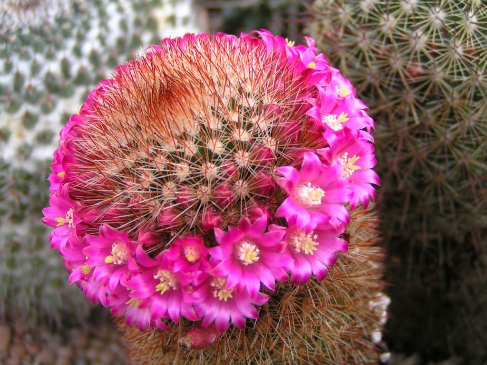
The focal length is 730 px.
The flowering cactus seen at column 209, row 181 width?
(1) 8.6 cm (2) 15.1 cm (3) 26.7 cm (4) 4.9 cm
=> (1)
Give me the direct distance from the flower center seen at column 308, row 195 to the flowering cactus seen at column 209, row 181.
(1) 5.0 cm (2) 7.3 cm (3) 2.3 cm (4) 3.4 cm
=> (3)
